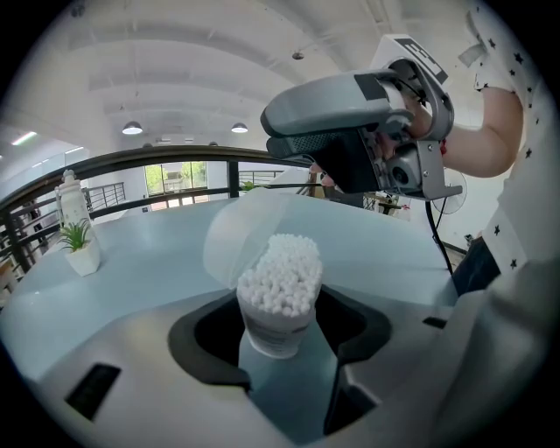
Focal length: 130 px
Input: Distance from pixel (218, 184) to pixel (366, 114) in millimetres?
Output: Roughly 6350mm.
Input: How far apart are pixel (281, 179) and pixel (237, 176) in real space, point to point in millimetres?
Output: Roughly 2426mm in a straight line.
Input: Need the closer of pixel (281, 179) and pixel (264, 159) to the camera.
Output: That's pixel (264, 159).
Input: Quick sanity check: pixel (230, 105) more than 1900mm out from the camera? Answer yes or no.
Output: yes
Input: How far is pixel (237, 176) from me, looking through this camera in millimetres?
Output: 738mm from the camera.
Input: Pixel (291, 152) vs pixel (366, 114): is the first one nearer the camera? Answer yes or no.
Output: no
Input: how far away is pixel (218, 184) from the camera in this shot
(in millimetres)
Output: The depth is 5477mm.
